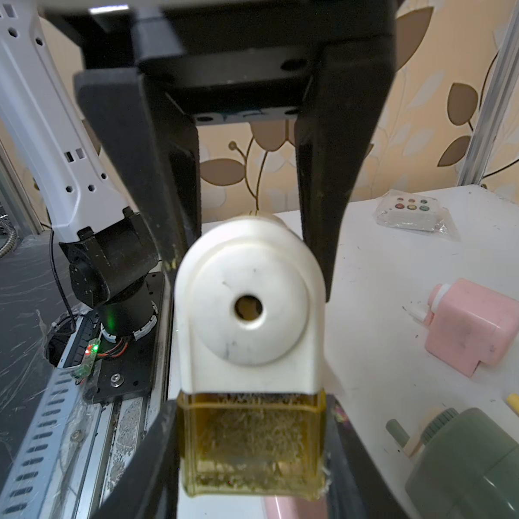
Prompt: Could you tell me how far to the left or right the pink pencil sharpener is from the fingers? Report lengths in cm. Positive means left.
Response: -21.5

Prompt: Along the direction of approach, how far does the pink pencil sharpener lie ahead of the tips? Report lengths in cm.
Response: 16.7

